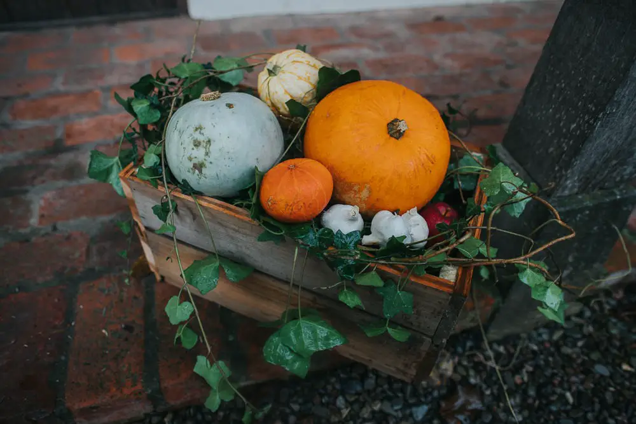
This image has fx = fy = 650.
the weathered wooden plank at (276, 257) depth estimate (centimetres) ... 98.4
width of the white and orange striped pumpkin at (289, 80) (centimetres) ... 10.7
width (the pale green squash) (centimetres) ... 17.1
